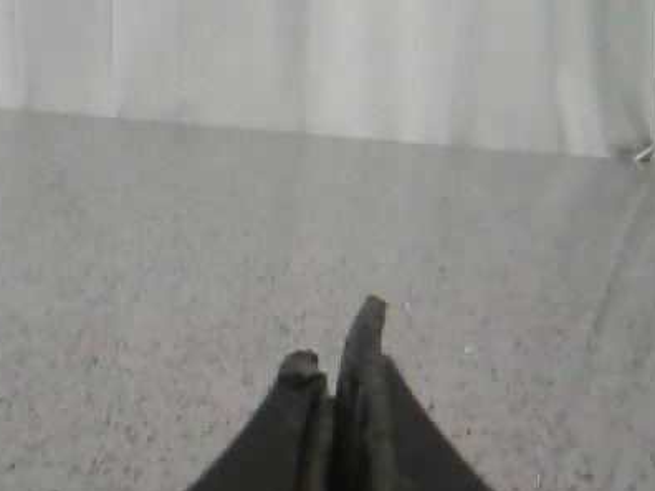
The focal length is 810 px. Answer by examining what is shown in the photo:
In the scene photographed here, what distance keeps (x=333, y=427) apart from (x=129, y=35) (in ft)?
2.332

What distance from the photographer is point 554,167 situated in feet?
2.431

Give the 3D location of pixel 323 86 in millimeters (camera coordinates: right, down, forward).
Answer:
(-4, -153, 776)

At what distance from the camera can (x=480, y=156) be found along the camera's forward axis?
2.500ft

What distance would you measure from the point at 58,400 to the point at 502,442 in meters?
0.170

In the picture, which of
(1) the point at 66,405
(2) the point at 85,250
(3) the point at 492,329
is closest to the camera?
(1) the point at 66,405

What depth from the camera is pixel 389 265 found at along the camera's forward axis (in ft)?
1.565

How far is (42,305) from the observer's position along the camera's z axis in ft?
1.296

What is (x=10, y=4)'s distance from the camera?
749mm

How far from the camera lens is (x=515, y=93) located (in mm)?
772

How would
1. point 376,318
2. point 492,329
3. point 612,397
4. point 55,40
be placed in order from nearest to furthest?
point 376,318 < point 612,397 < point 492,329 < point 55,40

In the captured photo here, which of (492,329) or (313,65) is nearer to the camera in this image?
(492,329)

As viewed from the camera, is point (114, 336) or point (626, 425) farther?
point (114, 336)

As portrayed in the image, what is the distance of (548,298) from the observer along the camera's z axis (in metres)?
0.445

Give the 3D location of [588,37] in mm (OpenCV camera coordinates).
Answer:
(243, -194, 749)

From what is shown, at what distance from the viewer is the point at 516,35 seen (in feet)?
2.464

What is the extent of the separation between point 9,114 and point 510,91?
18.59 inches

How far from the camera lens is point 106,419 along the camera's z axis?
30.6cm

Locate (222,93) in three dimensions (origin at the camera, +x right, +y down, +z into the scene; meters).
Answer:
(-0.101, -0.146, 0.779)

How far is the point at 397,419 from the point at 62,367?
0.275 metres

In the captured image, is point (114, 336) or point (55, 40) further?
point (55, 40)

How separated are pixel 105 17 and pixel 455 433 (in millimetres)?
583

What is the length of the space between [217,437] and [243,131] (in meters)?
0.517
